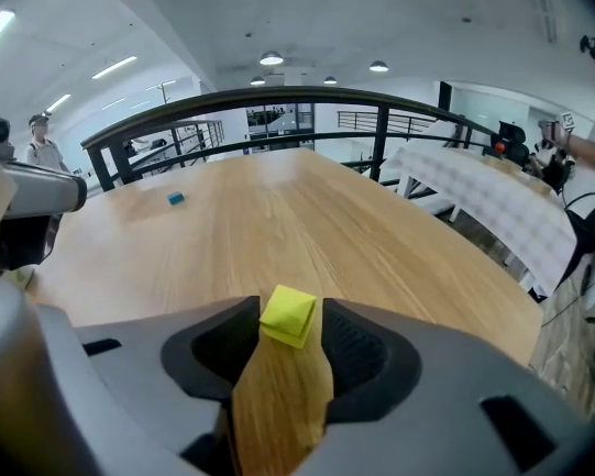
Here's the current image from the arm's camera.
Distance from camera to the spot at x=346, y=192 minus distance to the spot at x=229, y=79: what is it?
-3.495 m
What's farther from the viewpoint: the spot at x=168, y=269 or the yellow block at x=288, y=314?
The spot at x=168, y=269
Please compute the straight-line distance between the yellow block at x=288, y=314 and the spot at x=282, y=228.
0.135 m
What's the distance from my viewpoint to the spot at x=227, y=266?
0.176 m
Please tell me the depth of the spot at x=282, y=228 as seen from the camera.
0.225 m
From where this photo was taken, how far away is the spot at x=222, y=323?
0.067 m
